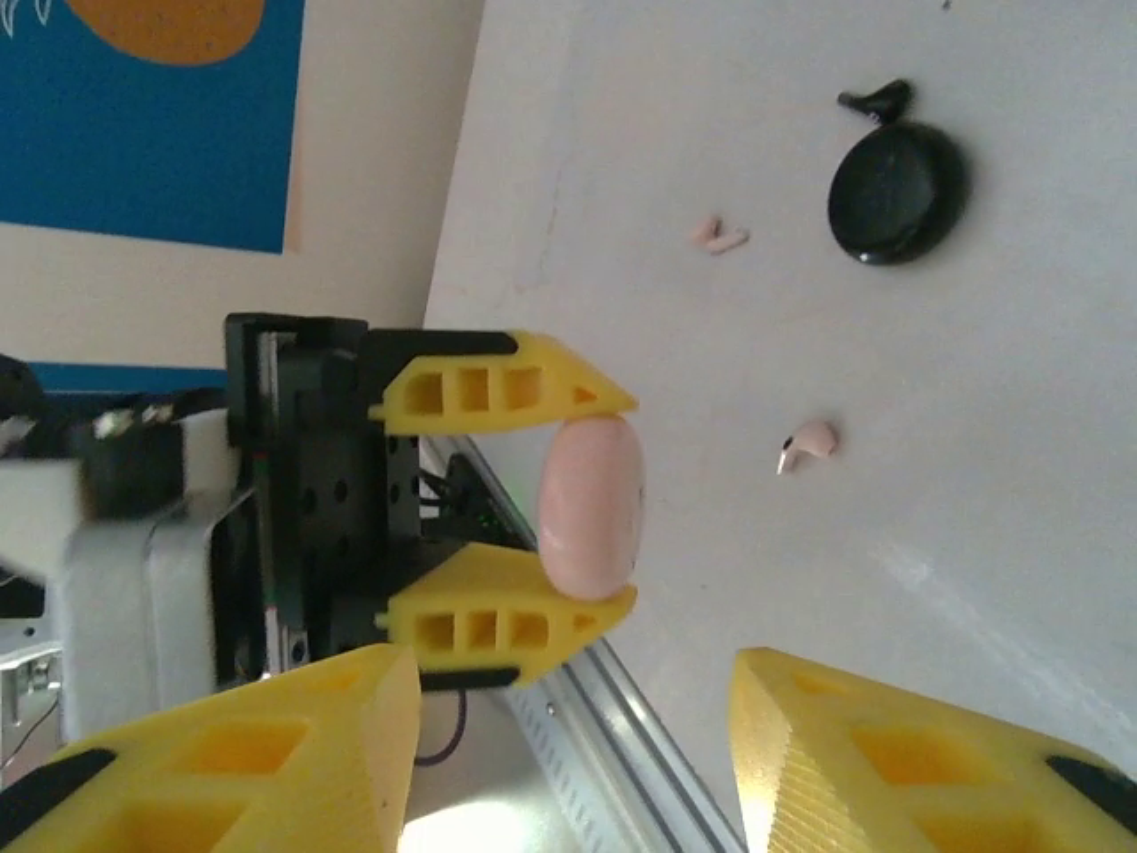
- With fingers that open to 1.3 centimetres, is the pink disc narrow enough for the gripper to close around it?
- Nope.
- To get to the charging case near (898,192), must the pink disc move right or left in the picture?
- Right.
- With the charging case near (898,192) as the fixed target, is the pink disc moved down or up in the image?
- Up.
